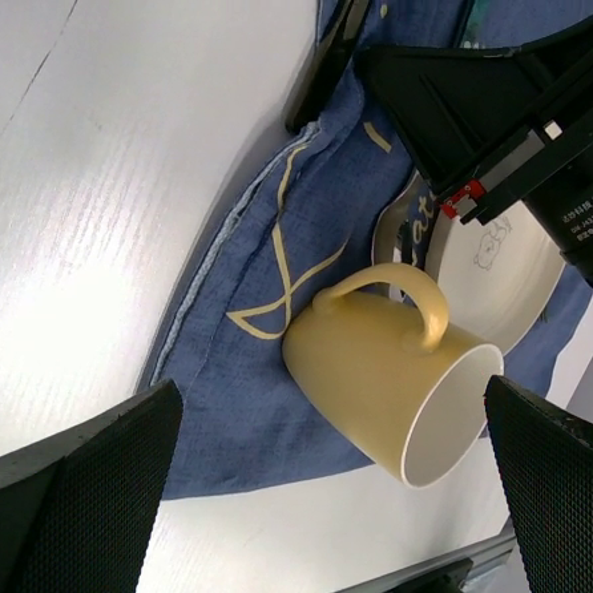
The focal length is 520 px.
**Question:** At what distance from the camera does the yellow mug appear? Tell me briefly.
**Answer:** 228 mm from the camera.

**Question:** gripper aperture needed for the yellow mug? Tell me briefly.
**Answer:** About 115 mm, judging by the image.

